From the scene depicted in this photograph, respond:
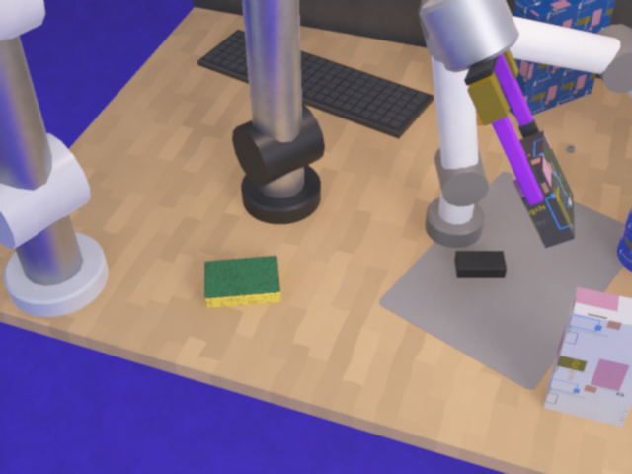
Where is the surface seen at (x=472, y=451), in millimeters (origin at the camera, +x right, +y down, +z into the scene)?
(188, 259, 1011)

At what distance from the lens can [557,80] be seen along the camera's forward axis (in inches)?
56.80

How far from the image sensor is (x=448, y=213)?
1.223 m

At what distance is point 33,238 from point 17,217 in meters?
0.069

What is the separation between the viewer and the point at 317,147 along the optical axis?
123.7 centimetres

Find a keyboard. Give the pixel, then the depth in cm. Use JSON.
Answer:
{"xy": [334, 88], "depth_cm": 151.3}

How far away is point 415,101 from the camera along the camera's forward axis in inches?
58.26

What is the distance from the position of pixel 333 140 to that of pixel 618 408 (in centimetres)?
65.6

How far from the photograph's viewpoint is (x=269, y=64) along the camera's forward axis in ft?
3.640

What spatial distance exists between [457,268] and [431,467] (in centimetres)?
75.3

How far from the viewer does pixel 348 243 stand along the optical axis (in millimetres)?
1259

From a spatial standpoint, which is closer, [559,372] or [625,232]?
[559,372]

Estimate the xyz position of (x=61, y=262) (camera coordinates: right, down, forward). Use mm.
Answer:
(-346, 34, 1143)

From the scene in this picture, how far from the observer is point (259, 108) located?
1.169 m

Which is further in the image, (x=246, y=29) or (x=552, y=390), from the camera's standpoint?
(x=246, y=29)

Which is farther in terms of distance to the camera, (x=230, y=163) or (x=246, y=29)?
(x=230, y=163)

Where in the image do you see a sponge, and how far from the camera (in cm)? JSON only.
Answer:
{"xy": [242, 281], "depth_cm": 117.3}

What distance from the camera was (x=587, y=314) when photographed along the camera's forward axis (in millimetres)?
916

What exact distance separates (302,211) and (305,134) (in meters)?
0.125
